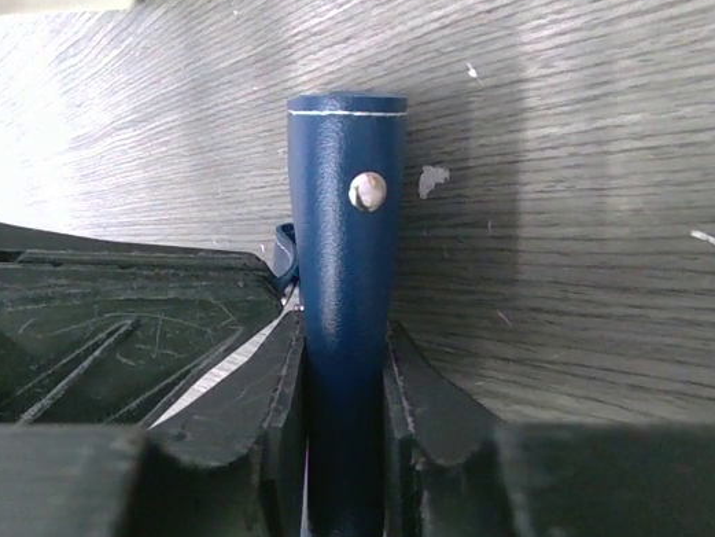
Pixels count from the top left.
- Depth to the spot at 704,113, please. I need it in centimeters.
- 9.9cm
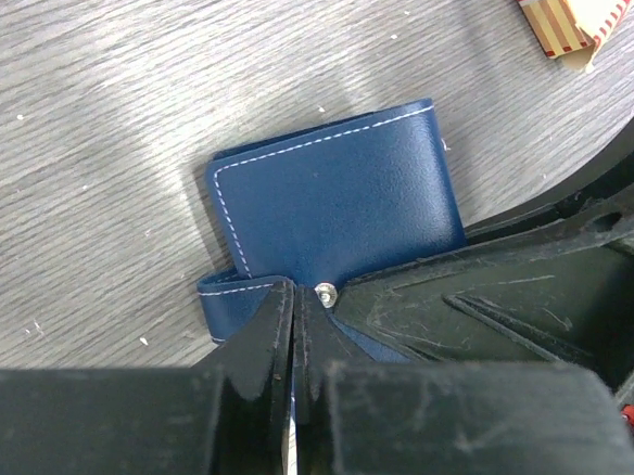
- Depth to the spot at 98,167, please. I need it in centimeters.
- 14.3cm
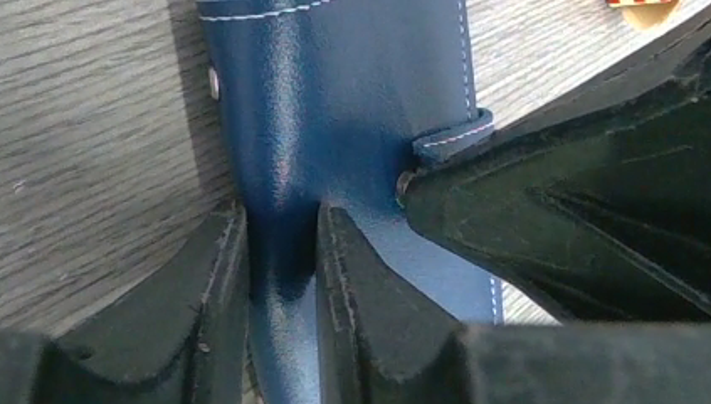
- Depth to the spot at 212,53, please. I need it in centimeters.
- 13.4cm
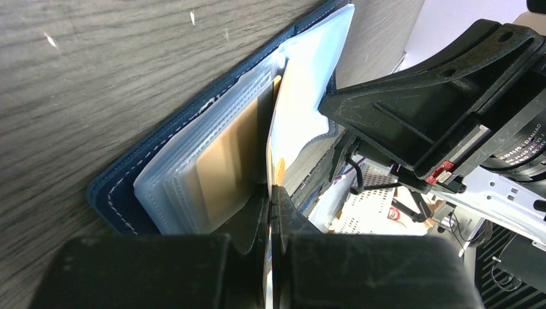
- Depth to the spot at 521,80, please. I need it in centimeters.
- 15.8cm
